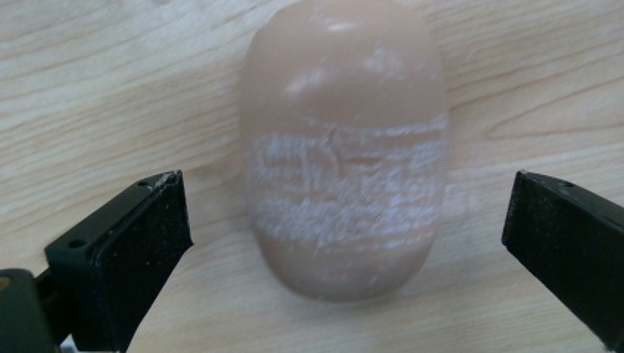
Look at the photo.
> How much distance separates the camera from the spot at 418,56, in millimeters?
Roughly 73 mm.
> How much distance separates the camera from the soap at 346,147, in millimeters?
Roughly 73 mm.
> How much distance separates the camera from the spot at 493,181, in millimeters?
Roughly 110 mm.
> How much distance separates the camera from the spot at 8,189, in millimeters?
Roughly 110 mm.
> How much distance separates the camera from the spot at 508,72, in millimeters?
Roughly 98 mm.
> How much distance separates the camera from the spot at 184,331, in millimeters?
Roughly 132 mm.
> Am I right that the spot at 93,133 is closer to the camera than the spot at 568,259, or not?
No.
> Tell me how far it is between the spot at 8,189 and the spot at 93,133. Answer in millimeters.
Roughly 39 mm.
